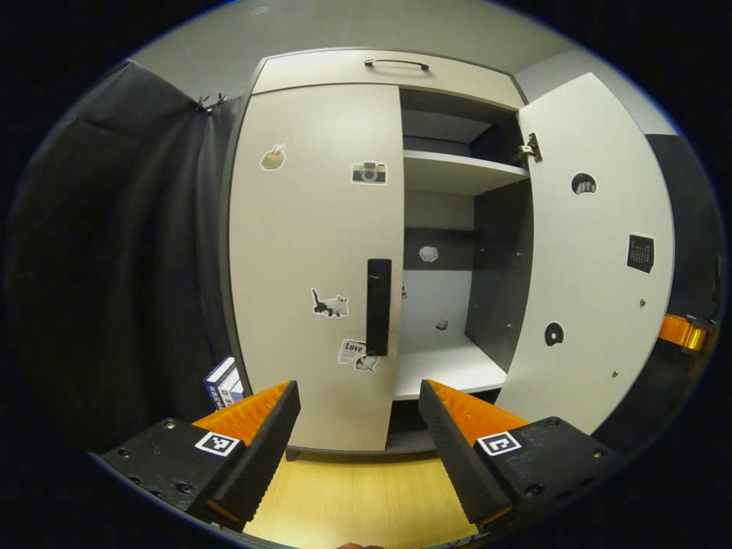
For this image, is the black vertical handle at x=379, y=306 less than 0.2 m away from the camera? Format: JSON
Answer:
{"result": false}
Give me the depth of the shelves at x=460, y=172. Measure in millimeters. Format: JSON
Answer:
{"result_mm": 390}
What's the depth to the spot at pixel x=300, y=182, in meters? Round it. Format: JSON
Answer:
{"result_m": 0.30}
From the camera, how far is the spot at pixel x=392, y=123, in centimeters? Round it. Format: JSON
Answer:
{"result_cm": 29}
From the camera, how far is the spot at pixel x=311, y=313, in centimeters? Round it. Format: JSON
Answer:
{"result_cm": 33}
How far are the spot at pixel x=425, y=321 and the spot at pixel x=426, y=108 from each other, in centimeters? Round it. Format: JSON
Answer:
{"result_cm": 59}
